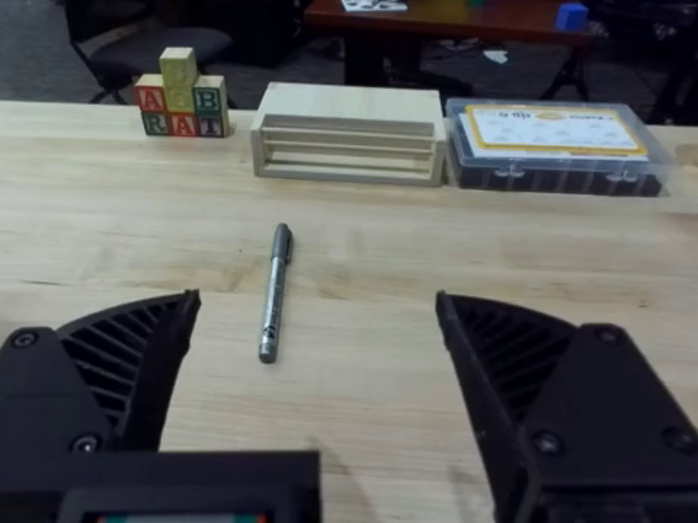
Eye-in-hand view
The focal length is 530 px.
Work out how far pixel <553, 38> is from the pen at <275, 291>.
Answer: 116.8 centimeters.
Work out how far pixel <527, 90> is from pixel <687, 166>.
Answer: 239.6 centimeters.
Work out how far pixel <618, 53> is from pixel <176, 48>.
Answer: 318.9 centimeters.
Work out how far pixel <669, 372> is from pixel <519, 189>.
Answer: 21.6 centimeters.
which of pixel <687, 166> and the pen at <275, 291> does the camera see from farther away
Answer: Pixel <687, 166>.
